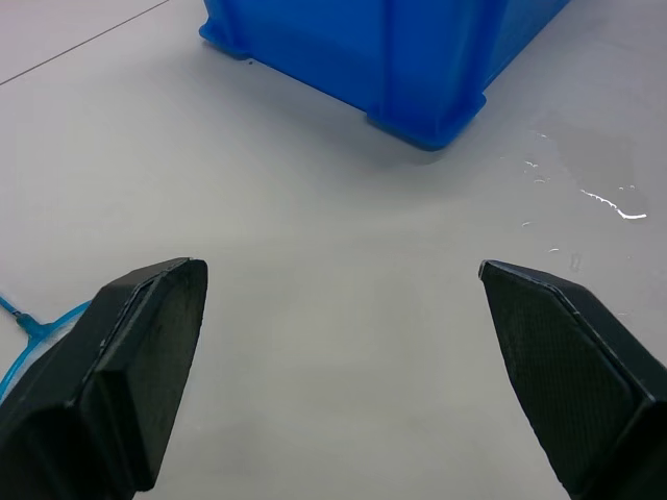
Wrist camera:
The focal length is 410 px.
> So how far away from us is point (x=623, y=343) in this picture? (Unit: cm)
That's 6.2 cm.
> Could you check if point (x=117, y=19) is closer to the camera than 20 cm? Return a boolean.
False
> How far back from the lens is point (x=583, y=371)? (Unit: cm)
6.4 cm from the camera.
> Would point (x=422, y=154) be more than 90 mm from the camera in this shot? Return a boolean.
True
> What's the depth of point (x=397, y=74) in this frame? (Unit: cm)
19.4 cm from the camera.
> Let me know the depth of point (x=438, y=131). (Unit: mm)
203 mm, roughly.
